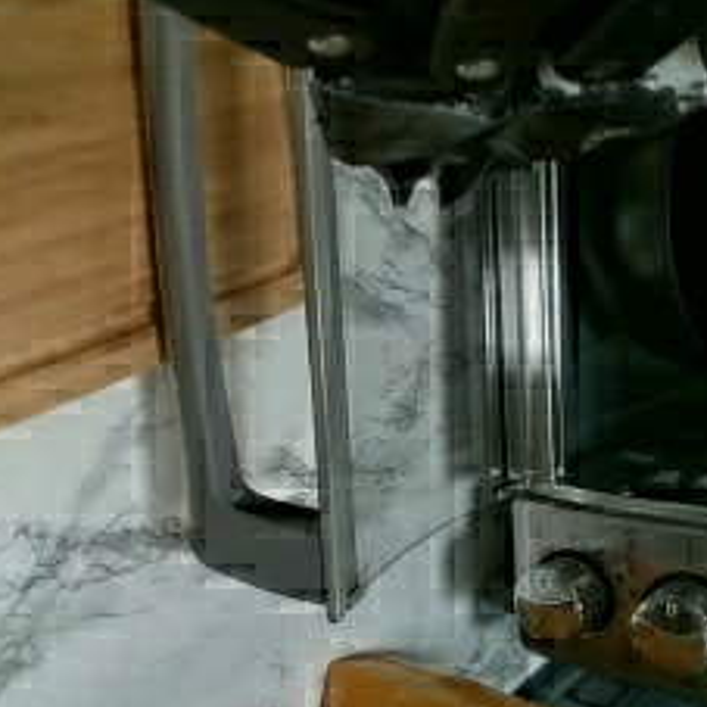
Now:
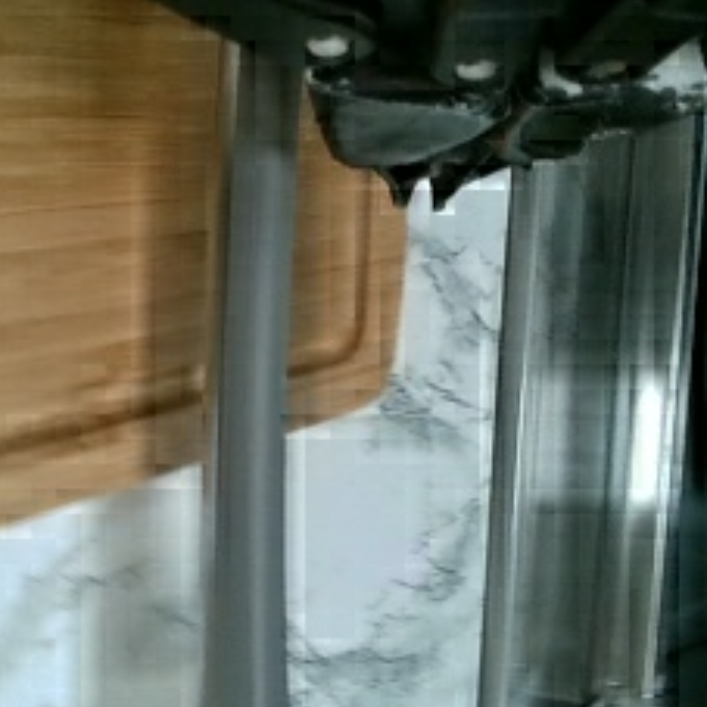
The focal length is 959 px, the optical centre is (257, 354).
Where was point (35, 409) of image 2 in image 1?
[97, 324]
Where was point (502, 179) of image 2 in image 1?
hidden
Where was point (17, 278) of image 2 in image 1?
[75, 249]
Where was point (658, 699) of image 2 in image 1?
[560, 479]
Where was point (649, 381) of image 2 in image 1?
[533, 255]
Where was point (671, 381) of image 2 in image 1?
[547, 253]
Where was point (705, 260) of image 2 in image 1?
[577, 158]
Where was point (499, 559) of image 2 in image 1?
[447, 397]
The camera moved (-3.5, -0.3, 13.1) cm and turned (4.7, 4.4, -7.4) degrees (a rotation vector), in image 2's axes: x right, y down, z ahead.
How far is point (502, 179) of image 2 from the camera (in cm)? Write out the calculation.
Match in image 1: hidden, so can't triangulate
Estimated depth: about 33.1 cm
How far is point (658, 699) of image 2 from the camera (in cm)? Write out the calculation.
Match in image 1: (560, 479)
Lens distortion: small
Without the rotation = (560, 479) rotated by (-4.7, -4.4, 7.4) degrees = (462, 590)
Shift in x = 462 - 658 = -196 px
Pixels from centre = 462 - 257 = 205 px
Depth = (focal length * move right - pixels from centre * move ahead) / shift = (959 * (-3.5) - 205 * 13.1) / (-196) = (-3356.5 - 2685.5) / (-196) = -6042 / (-196) = 30.8 cm
